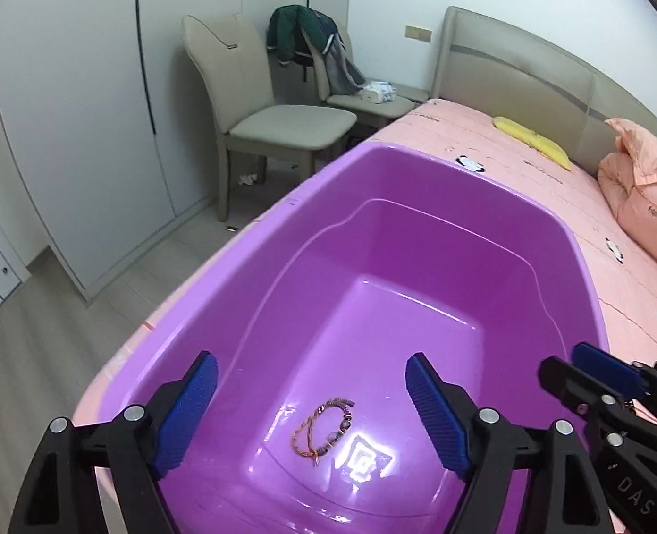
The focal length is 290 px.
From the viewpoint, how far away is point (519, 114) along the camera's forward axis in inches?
46.72

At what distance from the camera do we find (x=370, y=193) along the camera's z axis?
0.314 metres

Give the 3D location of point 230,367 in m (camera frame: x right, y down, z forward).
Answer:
(-0.060, 0.062, 0.165)

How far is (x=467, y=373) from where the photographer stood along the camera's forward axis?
30.5 cm

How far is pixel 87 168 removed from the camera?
0.657 meters

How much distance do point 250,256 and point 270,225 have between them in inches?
1.05

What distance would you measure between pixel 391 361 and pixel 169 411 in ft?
0.908

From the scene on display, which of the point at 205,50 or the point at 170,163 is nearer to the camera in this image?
the point at 205,50

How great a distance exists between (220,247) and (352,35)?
1.730 m

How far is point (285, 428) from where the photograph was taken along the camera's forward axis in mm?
247

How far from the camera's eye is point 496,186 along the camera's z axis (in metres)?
0.261

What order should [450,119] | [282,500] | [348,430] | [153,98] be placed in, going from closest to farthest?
[282,500], [348,430], [153,98], [450,119]

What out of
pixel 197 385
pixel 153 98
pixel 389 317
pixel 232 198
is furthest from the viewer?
pixel 232 198

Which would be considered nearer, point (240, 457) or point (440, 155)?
point (240, 457)

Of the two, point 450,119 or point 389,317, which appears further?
point 450,119

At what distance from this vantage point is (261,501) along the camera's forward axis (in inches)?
7.58

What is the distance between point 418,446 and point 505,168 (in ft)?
2.946

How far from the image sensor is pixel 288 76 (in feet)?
4.302

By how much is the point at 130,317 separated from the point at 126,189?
1.529 feet

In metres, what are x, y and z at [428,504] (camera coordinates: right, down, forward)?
(0.101, 0.227, 0.198)

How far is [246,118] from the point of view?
95.3 cm

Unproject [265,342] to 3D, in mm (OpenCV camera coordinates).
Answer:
(-46, 55, 204)

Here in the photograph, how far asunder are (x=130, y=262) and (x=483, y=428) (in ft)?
4.108
